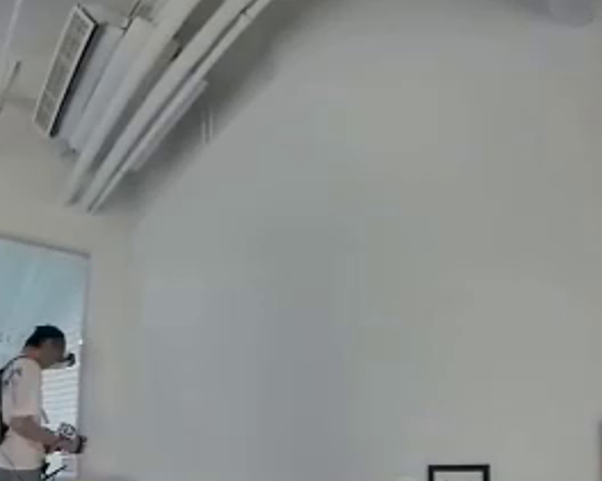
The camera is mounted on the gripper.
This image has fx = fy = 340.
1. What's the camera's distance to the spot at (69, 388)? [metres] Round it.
1.7 metres
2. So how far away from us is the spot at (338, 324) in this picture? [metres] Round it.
1.1 metres
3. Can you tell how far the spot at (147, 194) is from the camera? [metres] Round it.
2.4 metres
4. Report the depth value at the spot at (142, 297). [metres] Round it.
2.0 metres
